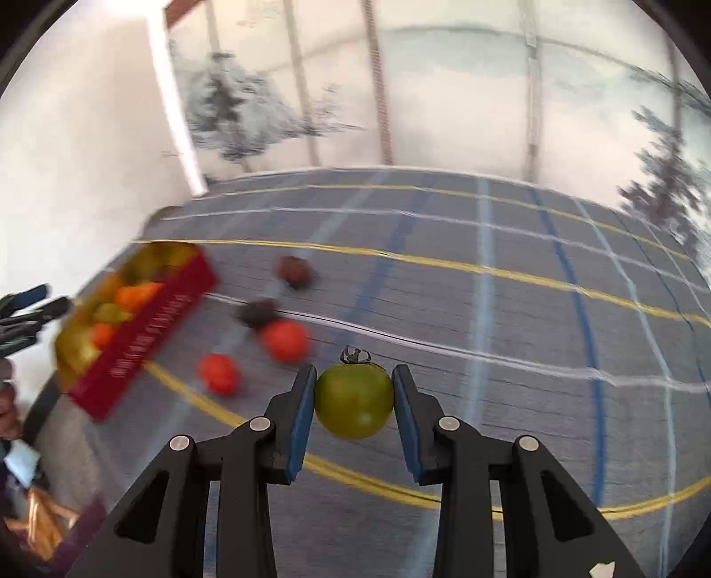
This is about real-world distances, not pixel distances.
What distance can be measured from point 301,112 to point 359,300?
3.988ft

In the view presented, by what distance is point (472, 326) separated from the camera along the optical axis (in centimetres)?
20.7

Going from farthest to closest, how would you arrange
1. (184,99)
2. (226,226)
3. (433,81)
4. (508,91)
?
(184,99) → (433,81) → (508,91) → (226,226)

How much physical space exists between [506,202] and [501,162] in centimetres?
47.9

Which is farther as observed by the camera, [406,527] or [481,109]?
[481,109]

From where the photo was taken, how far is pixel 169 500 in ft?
0.13

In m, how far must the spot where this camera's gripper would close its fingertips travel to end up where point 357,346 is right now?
0.08

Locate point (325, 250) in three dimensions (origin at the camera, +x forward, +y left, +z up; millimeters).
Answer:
(319, 34, 62)

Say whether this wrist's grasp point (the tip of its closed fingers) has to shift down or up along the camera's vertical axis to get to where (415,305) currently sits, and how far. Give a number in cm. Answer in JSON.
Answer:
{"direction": "up", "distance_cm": 3.5}

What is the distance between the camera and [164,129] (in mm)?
1244

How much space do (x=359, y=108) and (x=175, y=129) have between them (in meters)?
1.44

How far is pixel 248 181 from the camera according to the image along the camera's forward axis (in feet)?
2.14

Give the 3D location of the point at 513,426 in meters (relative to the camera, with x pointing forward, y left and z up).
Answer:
(0.141, -0.102, -0.079)

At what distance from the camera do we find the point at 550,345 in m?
0.18

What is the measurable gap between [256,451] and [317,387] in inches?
1.85

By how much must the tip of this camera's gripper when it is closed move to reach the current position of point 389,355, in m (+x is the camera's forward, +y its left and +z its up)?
(0.070, -0.025, -0.002)

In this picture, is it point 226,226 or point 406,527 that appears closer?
point 406,527

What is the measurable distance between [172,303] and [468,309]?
0.966 feet

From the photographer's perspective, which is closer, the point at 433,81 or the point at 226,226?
the point at 226,226

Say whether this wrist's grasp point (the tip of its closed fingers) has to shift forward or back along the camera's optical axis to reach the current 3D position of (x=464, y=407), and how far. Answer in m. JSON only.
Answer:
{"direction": "forward", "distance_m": 0.030}

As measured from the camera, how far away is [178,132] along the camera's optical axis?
1332 mm

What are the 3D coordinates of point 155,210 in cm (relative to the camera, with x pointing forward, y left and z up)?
(141.2, 134.2, 62.9)

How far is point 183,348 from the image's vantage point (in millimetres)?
230

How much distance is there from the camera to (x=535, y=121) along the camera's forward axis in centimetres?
54.1

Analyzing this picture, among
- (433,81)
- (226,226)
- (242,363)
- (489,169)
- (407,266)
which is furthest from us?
(489,169)

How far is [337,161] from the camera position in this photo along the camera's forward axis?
1.08 meters

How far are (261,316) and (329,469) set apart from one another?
5.11 inches
